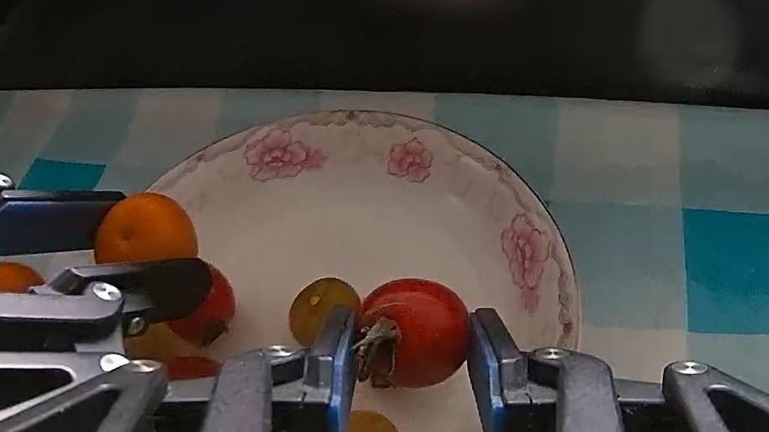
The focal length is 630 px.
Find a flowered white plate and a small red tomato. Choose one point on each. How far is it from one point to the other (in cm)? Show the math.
Flowered white plate: pixel (359, 196), depth ≈ 25.3 cm
Small red tomato: pixel (415, 323), depth ≈ 13.0 cm
Offset in the image plane ≈ 3.1 cm
Depth offset = 25.3 - 13.0 = 12.3 cm
Total distance = √(offset in the image plane² + depth offset²) = √(3.1² + 12.3²) = 12.7 cm
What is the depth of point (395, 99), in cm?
29.1
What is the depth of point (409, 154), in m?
0.249
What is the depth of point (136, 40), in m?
0.301
